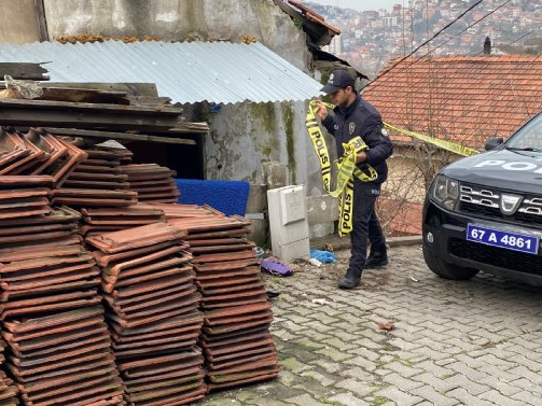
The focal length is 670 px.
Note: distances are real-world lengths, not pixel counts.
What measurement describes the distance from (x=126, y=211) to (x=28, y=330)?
1.01 metres

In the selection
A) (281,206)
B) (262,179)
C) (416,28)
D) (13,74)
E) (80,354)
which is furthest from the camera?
(416,28)

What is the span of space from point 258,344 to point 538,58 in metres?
18.3

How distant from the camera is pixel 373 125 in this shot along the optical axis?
6.39m

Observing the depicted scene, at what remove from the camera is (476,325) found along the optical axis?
5627 millimetres

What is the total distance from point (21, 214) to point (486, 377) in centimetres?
323

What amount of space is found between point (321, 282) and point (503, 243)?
2.02 meters

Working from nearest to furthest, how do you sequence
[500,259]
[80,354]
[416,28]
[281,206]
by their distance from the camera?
1. [80,354]
2. [500,259]
3. [281,206]
4. [416,28]

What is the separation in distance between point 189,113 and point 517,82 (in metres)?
14.0

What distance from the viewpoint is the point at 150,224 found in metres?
4.38

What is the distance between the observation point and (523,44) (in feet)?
68.1

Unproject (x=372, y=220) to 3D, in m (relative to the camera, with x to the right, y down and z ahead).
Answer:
(1.07, 0.18, 7.02)

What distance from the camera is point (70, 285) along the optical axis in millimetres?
3813

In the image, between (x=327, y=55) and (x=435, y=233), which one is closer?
(x=435, y=233)

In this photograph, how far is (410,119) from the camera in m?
15.5

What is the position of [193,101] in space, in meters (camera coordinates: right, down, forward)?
(-0.77, -1.01, 6.82)

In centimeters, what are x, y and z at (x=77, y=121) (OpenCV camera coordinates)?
(-119, -50, 427)

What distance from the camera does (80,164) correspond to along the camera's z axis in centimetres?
415

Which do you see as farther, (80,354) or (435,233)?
(435,233)

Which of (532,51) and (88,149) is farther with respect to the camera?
(532,51)

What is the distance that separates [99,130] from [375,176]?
9.53ft

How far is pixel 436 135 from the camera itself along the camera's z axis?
13276mm

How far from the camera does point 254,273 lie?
4.53 meters
